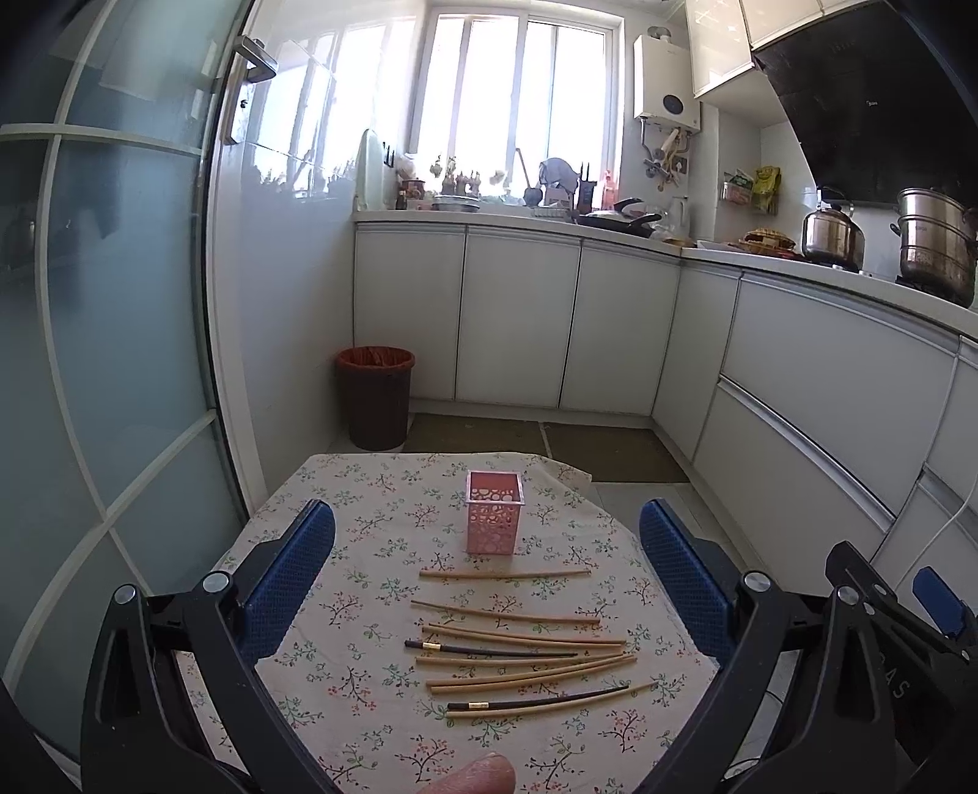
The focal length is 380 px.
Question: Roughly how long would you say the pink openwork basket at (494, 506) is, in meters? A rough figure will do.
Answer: 0.12

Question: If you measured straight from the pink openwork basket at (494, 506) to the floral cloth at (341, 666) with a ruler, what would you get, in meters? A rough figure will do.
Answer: 0.28

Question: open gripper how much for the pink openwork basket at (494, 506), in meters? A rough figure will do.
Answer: 0.07

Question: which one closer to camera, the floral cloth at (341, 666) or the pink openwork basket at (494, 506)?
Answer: floral cloth

